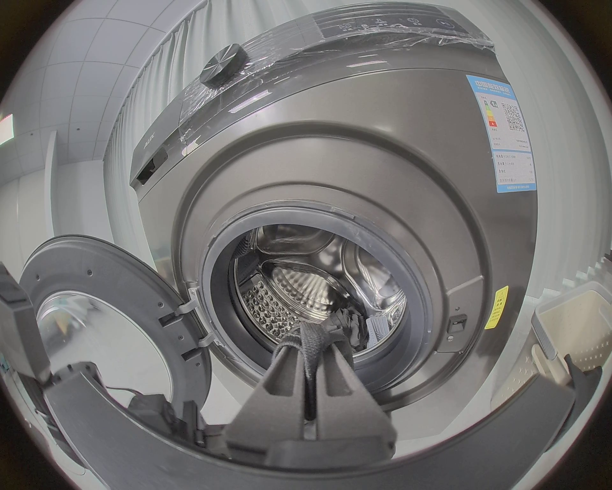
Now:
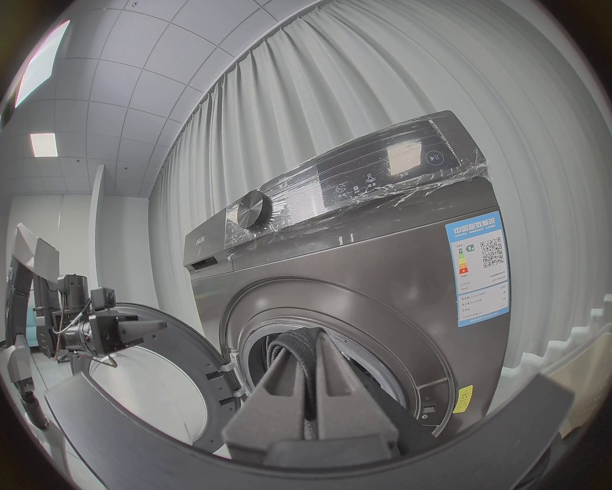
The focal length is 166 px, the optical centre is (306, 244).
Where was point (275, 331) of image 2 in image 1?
[247, 229]
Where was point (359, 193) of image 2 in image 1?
[368, 28]
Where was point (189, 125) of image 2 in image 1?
[148, 68]
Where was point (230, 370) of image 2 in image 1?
[191, 311]
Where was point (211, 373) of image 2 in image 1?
[165, 316]
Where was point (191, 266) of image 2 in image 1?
[138, 181]
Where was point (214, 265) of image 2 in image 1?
[164, 163]
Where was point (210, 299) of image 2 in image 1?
[159, 214]
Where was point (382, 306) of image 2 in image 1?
[407, 156]
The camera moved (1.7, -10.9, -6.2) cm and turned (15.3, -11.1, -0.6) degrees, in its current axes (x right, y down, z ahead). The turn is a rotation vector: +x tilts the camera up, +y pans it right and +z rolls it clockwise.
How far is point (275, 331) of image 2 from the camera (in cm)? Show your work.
In image 1: (247, 229)
Lens distortion: too large to triangulate
Depth ~ 24.5 cm
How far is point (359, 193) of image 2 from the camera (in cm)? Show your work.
In image 1: (368, 28)
Lens distortion: too large to triangulate
Depth ~ 16.4 cm
